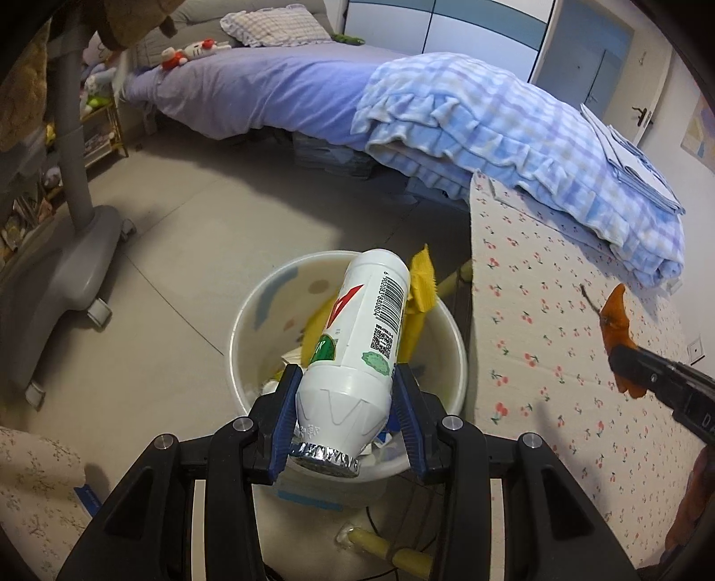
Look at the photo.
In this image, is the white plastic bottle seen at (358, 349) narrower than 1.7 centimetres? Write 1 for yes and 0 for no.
0
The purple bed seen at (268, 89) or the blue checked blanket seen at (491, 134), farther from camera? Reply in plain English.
The purple bed is further.
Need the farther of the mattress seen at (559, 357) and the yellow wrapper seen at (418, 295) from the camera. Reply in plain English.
I'd go with the mattress.
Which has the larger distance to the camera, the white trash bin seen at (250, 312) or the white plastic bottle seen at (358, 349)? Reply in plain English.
The white trash bin is deeper.
